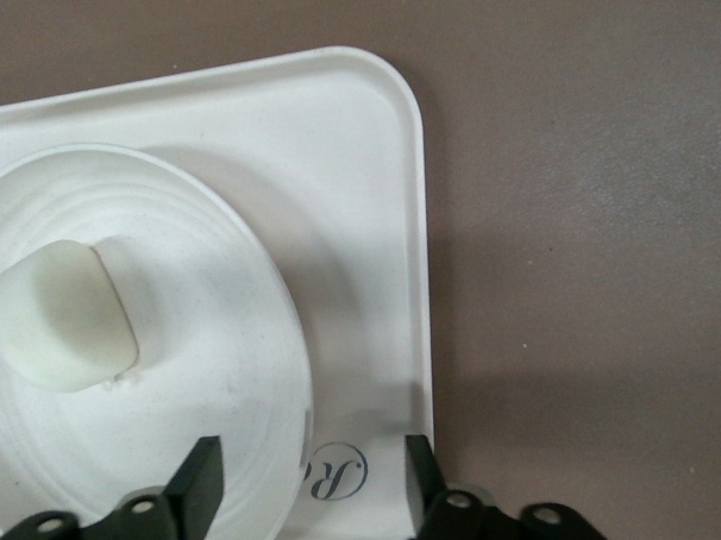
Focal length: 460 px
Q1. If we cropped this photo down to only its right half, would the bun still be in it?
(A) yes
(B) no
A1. B

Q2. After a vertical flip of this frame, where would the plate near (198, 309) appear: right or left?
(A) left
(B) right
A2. A

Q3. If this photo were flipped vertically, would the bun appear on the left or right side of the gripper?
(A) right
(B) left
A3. B

